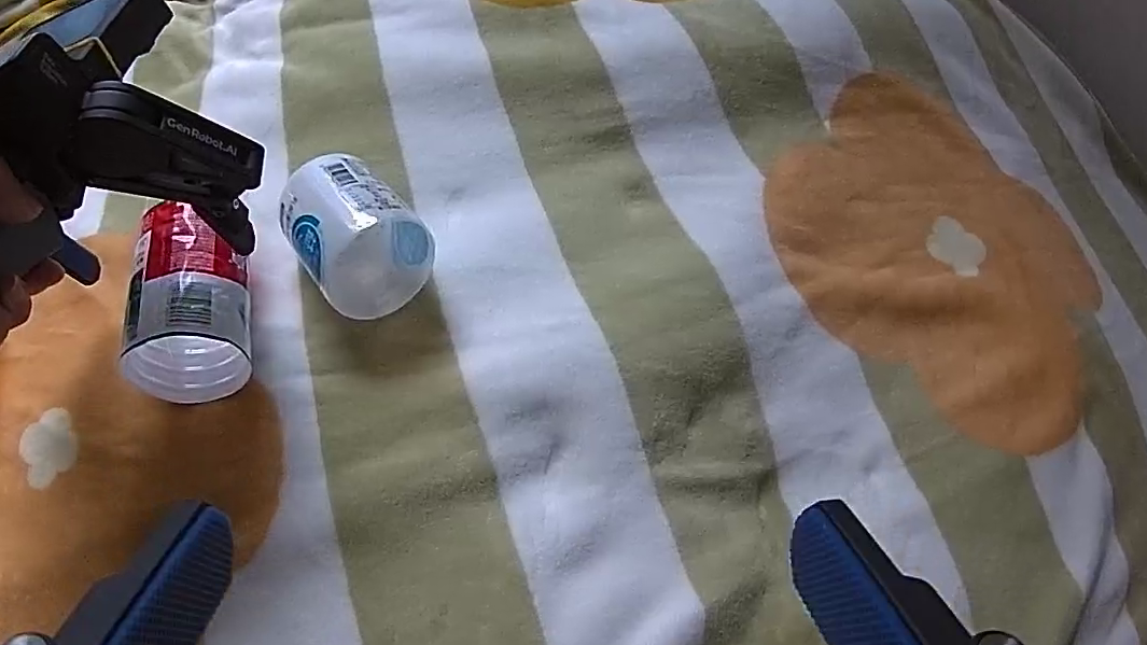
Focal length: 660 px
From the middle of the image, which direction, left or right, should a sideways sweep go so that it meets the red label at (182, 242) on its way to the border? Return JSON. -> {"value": "left"}
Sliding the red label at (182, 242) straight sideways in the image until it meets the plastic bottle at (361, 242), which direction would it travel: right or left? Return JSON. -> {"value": "right"}
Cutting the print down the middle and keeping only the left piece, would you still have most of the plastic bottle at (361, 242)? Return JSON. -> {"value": "yes"}
